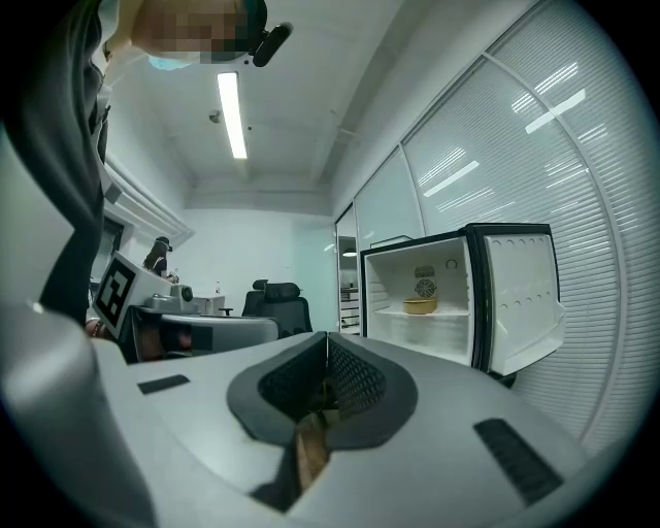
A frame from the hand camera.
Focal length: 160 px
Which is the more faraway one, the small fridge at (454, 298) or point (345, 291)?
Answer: point (345, 291)
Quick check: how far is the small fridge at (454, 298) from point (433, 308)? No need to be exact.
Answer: 131mm
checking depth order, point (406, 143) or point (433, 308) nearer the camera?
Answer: point (433, 308)
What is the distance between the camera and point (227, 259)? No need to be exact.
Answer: 2347mm
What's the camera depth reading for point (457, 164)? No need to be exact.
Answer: 766mm
